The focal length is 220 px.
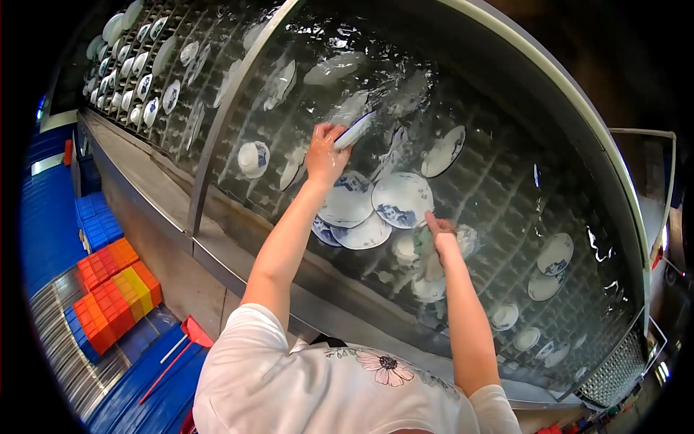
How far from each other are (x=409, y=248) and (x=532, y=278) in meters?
0.441

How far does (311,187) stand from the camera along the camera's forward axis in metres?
0.388

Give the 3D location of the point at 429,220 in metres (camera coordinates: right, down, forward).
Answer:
(0.142, -0.009, 0.456)

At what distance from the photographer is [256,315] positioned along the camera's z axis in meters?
0.238

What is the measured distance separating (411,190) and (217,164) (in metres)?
0.523

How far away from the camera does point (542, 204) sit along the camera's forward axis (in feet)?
1.420

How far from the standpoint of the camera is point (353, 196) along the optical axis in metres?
0.517

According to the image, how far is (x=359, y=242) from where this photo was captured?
1.690 ft

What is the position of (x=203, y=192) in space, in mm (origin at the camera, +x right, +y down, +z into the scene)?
(-329, -66, 373)

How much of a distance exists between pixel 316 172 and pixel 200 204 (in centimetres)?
26.6

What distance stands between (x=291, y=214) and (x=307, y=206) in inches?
1.30

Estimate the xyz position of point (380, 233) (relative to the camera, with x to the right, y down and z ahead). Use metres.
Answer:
(0.043, 0.020, 0.521)

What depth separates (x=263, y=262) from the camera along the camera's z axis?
334mm

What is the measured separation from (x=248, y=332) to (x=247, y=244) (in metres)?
0.403

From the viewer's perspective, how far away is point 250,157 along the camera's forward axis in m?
0.498

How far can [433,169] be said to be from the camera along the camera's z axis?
18.66 inches

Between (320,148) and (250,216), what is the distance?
0.320m

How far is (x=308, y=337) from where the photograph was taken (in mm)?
432
